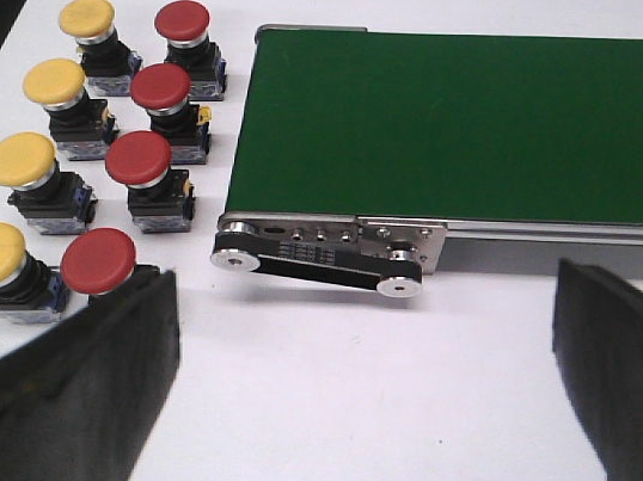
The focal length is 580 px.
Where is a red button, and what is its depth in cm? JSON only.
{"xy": [99, 258], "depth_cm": 31.4}
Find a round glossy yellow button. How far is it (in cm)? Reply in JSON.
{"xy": [1, 239], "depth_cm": 32.0}
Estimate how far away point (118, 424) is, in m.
0.09
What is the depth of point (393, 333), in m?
0.37
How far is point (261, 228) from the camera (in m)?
0.34
